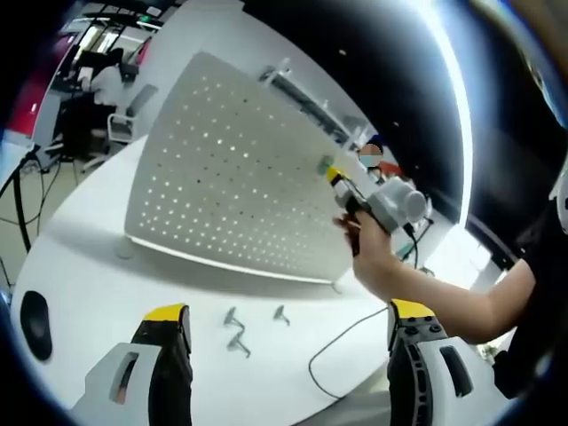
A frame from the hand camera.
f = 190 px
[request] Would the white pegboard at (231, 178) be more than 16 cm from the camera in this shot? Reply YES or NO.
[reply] YES
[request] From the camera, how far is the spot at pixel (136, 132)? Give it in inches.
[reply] 58.8
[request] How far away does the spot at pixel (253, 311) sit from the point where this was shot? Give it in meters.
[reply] 0.365
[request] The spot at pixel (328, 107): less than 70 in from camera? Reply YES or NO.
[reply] NO
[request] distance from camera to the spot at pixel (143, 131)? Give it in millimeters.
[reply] 1700
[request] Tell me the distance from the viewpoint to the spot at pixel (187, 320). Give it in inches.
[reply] 3.6
